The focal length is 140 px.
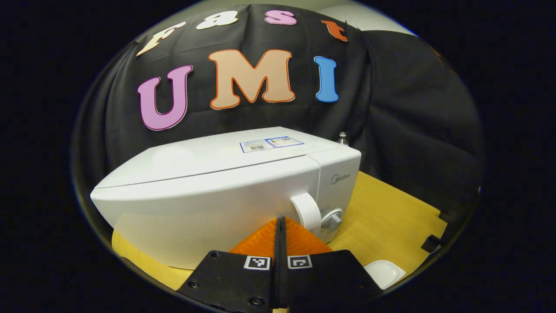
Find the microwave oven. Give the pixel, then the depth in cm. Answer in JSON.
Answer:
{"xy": [226, 191], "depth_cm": 9.8}

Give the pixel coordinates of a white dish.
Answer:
(384,273)

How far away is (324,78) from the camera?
1.720 feet

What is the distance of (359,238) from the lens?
0.781 ft

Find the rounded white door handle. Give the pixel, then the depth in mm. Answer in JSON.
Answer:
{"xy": [306, 211], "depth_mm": 117}

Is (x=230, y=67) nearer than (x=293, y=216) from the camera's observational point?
No

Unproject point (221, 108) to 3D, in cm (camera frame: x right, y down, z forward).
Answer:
(-20.9, -20.8, 44.9)

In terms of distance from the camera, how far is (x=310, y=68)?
19.26 inches

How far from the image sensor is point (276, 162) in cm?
12.9

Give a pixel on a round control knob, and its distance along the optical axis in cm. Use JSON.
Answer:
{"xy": [332, 219], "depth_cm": 15.6}

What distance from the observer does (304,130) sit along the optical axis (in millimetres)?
589

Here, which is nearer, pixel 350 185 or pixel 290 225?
pixel 290 225

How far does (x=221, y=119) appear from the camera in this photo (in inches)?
18.34

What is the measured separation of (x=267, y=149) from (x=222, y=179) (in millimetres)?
79

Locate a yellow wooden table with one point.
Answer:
[391,217]

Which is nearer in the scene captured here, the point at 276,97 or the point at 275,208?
the point at 275,208

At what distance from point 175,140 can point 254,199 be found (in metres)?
0.51

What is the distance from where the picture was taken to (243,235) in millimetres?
119

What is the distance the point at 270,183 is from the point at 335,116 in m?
0.64

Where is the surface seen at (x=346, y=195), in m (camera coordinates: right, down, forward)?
(0.092, 0.057, 0.166)

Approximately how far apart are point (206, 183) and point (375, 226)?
1.301 feet

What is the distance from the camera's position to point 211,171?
4.46 inches
